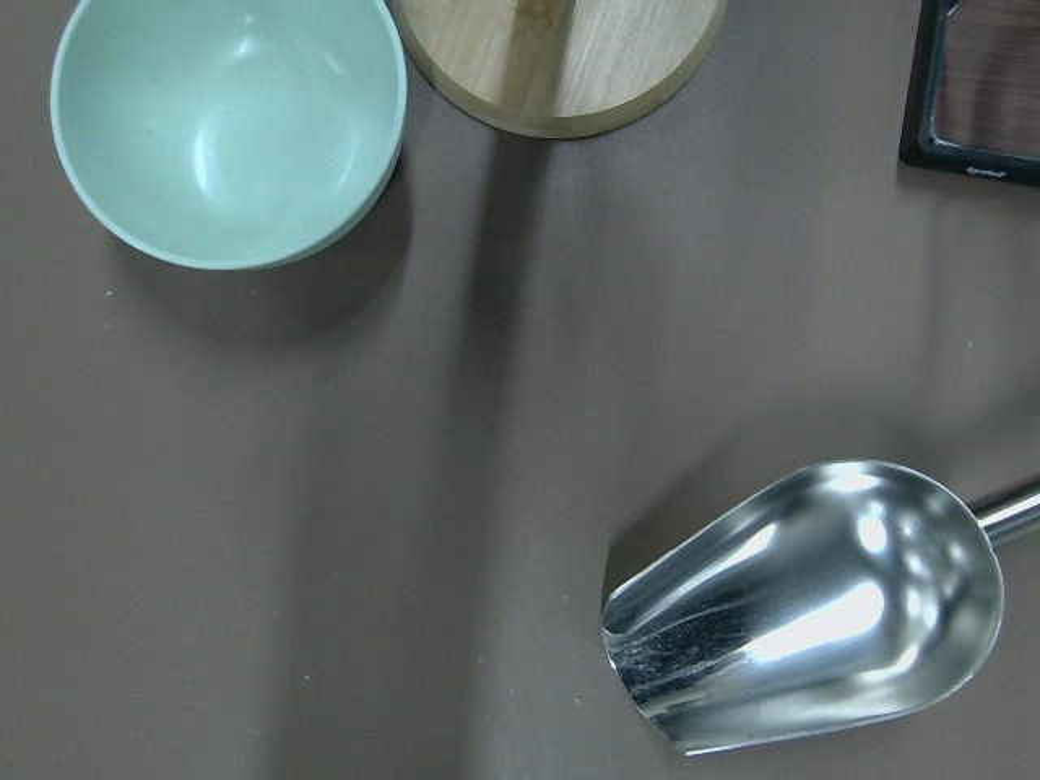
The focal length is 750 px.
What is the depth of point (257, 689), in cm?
32.0
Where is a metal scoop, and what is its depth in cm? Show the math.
Position in the image: (836, 605)
Edges: (605, 642), (996, 564)
Size in pixels = √((996 - 605)² + (642 - 564)²) = 399 px
Real size ≈ 14.8 cm
Distance from the camera = focal length × real size / size in pixels = 750 × 14.8 / 399 = 27.8 cm
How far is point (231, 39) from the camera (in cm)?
32.5
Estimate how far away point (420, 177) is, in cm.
33.1
